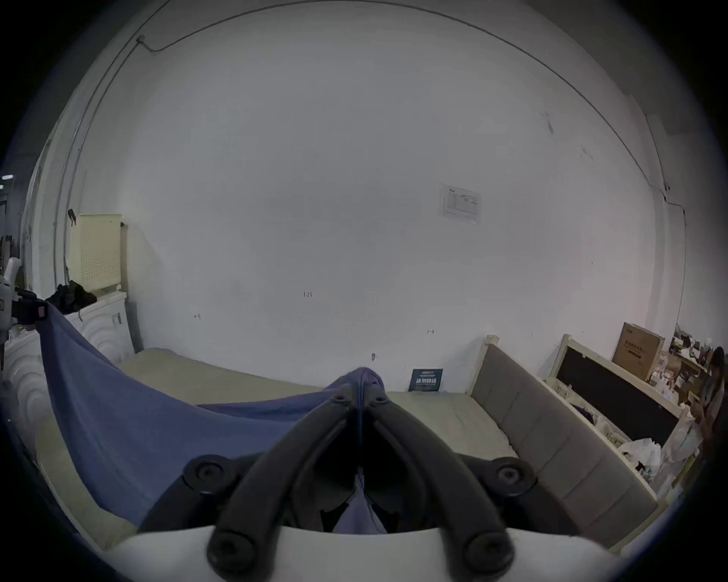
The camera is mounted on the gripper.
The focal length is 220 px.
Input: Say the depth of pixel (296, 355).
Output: 1.018 metres
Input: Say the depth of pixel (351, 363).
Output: 1.044 metres
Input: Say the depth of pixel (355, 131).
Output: 0.819 metres
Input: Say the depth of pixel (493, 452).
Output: 0.579 metres
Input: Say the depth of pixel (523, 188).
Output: 0.908 metres
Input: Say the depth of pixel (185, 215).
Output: 0.837 metres
